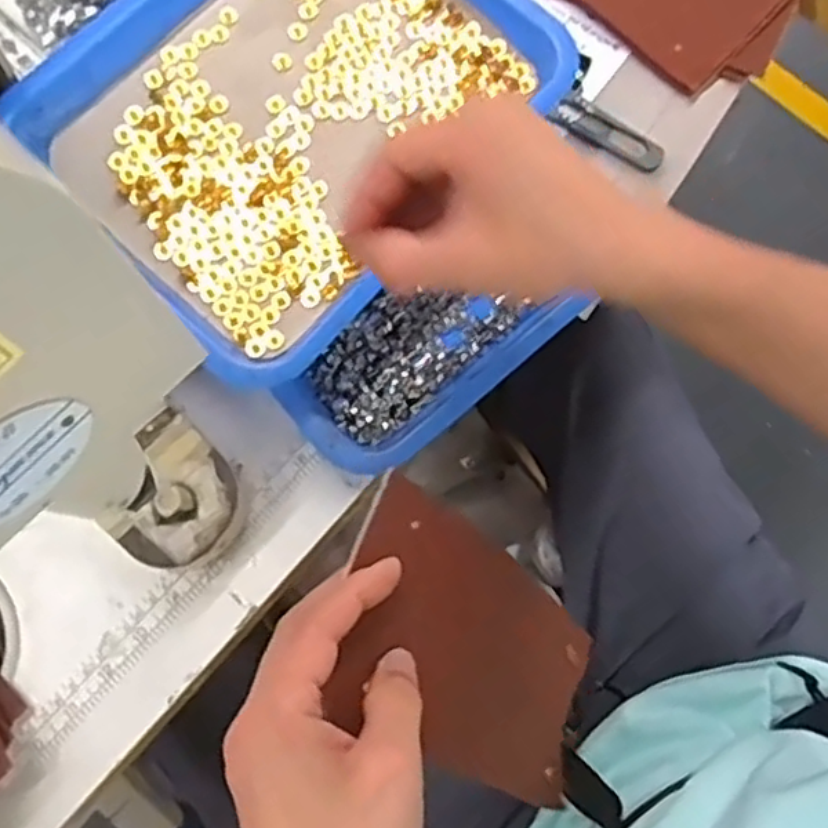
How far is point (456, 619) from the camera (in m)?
0.426
